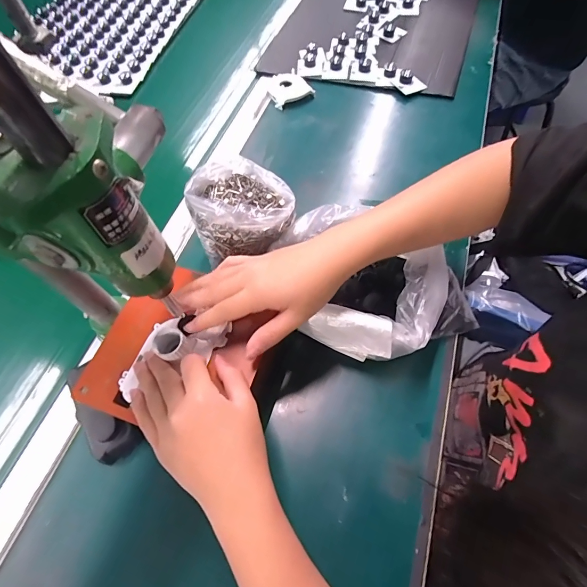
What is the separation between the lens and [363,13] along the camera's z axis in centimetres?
69.8

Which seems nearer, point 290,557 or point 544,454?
point 544,454

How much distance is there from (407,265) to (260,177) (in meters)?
0.184

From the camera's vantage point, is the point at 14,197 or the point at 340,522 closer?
the point at 14,197

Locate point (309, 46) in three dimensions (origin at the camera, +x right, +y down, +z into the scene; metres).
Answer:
(0.029, -0.441, 0.629)

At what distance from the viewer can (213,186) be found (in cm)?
40.5

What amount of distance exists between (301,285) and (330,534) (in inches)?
8.42

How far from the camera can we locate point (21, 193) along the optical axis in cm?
15.5

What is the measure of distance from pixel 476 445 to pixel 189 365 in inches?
9.60

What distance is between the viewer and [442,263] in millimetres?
380

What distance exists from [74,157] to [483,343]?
58.9cm

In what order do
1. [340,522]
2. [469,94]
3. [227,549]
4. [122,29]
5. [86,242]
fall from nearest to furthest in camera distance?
1. [86,242]
2. [227,549]
3. [340,522]
4. [469,94]
5. [122,29]

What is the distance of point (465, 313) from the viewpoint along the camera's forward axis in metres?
0.373

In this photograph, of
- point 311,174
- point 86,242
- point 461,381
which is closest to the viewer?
point 86,242

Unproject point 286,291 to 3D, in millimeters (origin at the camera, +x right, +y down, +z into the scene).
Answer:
(-6, -2, 291)

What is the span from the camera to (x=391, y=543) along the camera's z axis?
0.300m

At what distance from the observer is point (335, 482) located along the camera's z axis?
1.078 feet

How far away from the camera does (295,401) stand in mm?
369

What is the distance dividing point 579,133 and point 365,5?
630 millimetres

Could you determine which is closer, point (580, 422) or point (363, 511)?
point (580, 422)

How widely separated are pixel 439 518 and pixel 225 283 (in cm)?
25.4

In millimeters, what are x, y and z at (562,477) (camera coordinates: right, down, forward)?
(151, 103, 198)

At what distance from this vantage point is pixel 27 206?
155 mm
